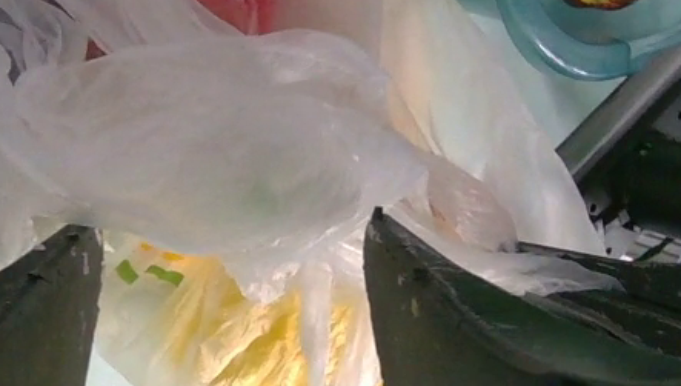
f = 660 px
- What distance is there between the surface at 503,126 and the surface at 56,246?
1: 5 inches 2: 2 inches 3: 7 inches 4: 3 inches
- 3
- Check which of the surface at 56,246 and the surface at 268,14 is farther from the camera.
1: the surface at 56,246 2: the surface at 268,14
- 2
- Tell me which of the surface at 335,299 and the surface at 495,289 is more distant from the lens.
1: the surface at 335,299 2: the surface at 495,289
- 1
